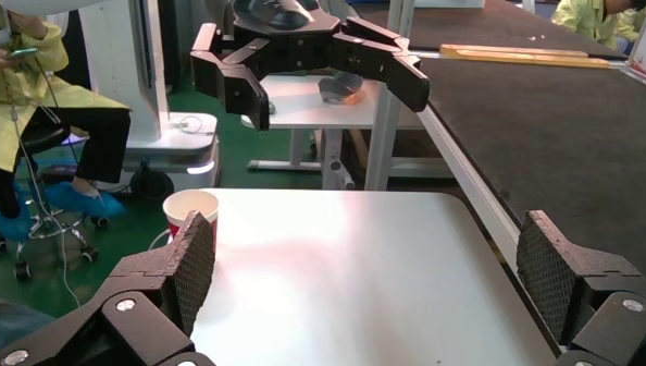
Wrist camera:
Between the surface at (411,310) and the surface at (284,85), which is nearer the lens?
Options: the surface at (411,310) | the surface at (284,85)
the surface at (411,310)
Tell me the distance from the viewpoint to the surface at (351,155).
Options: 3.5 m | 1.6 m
1.6 m
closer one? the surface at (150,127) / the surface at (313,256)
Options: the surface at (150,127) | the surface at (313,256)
the surface at (313,256)
